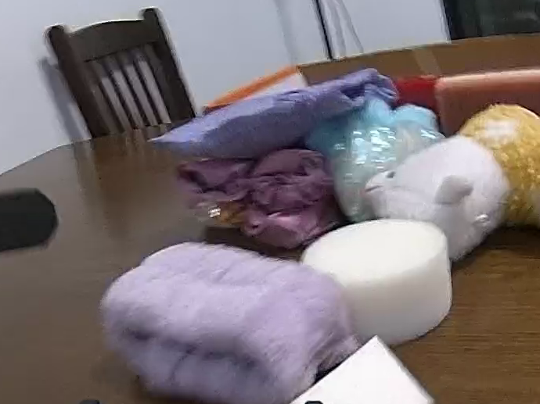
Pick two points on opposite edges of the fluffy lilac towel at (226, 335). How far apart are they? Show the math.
Real size ≈ 6.1 cm
Edges: (211, 403), (246, 252)
Size in pixels = √((246 − 211)² + (403 − 252)²) = 155 px
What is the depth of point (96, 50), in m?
1.113
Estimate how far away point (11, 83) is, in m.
0.994
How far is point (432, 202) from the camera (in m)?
0.239
